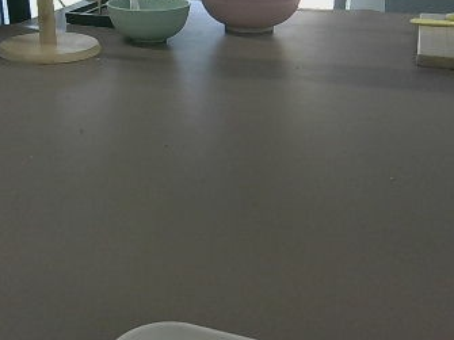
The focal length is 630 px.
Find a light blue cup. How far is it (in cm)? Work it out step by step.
Pixel: (160, 16)
Endpoints: (111, 20), (184, 20)
Apparent span = 184 - 111 = 73 px
True span ~ 11.3 cm
Depth = focal length * true span / apparent span = 630 * 11.3 / 73 = 97.5 cm
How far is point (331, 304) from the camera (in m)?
0.38
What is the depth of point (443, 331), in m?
0.36
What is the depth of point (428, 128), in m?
0.66
